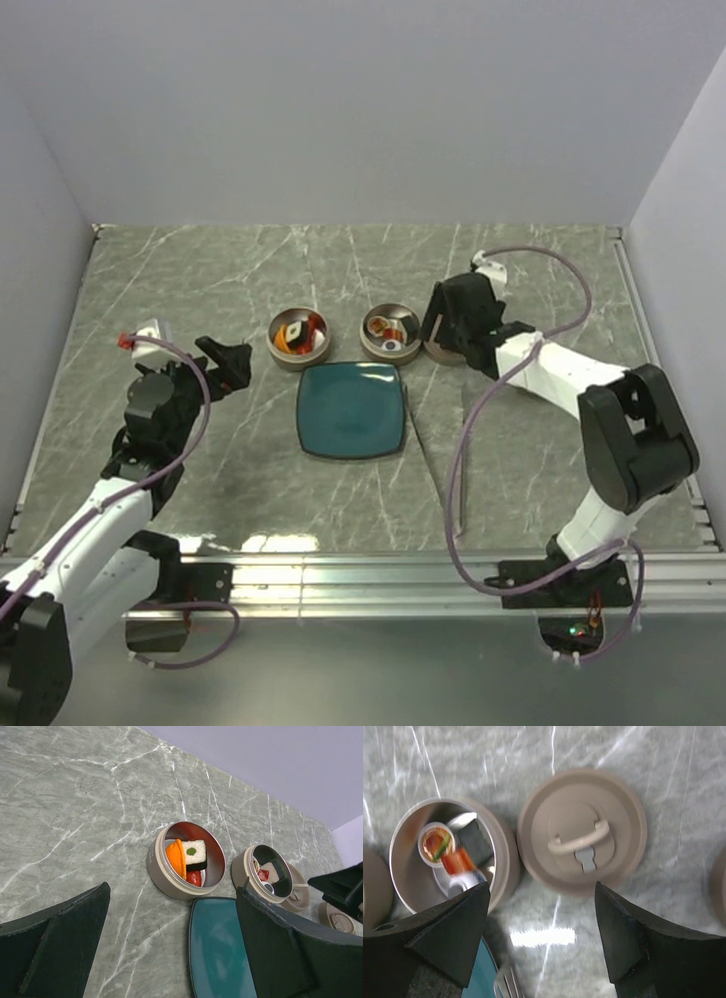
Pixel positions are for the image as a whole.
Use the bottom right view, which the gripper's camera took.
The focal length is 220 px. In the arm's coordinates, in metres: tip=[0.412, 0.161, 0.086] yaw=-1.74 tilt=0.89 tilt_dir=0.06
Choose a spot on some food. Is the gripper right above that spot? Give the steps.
Food: at (454, 861)
Where the gripper would land: (561, 879)
Gap right in the picture ≈ -0.095 m
Gap up in the picture ≈ 0.017 m
Picture right, in the arm's axes = (cos(yaw), sin(yaw)) = (cos(-1.74), sin(-1.74)) = (-0.168, -0.986)
Picture up, in the arm's axes = (-sin(yaw), cos(yaw)) = (0.986, -0.168)
Move = gap right * picture right + gap up * picture up = -0.095 * (-0.168, -0.986) + 0.017 * (0.986, -0.168) = (0.033, 0.091) m
New position = tip + move = (0.412, 0.161) + (0.033, 0.091) = (0.445, 0.252) m
Length of the move = sqrt(0.033^2 + 0.091^2) = 0.097 m
Lined up (within 0.02 m)? 0.097 >= 0.02, so no
